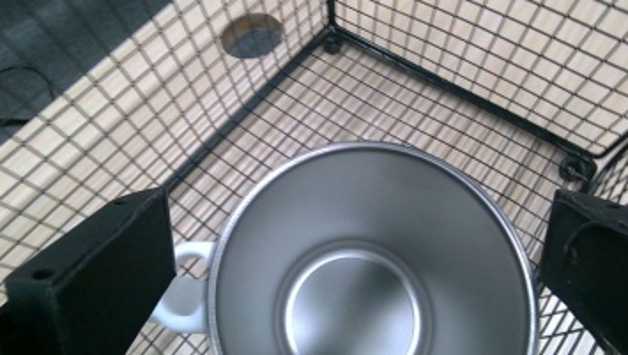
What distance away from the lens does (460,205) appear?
4.04 inches

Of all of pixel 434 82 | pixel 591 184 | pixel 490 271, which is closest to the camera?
pixel 490 271

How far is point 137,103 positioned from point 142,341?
167 millimetres

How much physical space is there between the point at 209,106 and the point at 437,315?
0.714 ft

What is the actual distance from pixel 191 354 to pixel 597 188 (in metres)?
0.24

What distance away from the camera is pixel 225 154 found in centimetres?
25.3

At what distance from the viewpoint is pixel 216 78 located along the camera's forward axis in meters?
0.29

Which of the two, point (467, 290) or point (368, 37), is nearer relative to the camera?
point (467, 290)

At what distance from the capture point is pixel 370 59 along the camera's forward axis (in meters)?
0.28

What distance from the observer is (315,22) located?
302 millimetres

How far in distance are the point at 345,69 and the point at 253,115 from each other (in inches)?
2.92

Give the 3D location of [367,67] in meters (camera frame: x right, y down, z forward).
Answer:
(0.038, -0.079, 0.276)

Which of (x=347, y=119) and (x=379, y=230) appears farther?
(x=347, y=119)

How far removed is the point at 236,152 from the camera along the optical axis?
253 millimetres

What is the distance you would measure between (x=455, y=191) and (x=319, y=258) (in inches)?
1.80

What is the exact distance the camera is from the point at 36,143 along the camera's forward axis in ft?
0.90

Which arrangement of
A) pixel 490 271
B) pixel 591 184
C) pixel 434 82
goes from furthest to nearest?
pixel 434 82 > pixel 591 184 > pixel 490 271

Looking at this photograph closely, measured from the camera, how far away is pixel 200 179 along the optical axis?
0.25 meters

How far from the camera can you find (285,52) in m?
0.29

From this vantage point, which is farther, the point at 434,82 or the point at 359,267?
the point at 434,82

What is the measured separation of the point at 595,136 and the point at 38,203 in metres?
0.35

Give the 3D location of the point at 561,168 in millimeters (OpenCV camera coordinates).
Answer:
(147, -5, 223)

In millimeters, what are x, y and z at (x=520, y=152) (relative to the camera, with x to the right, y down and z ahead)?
(128, -15, 234)
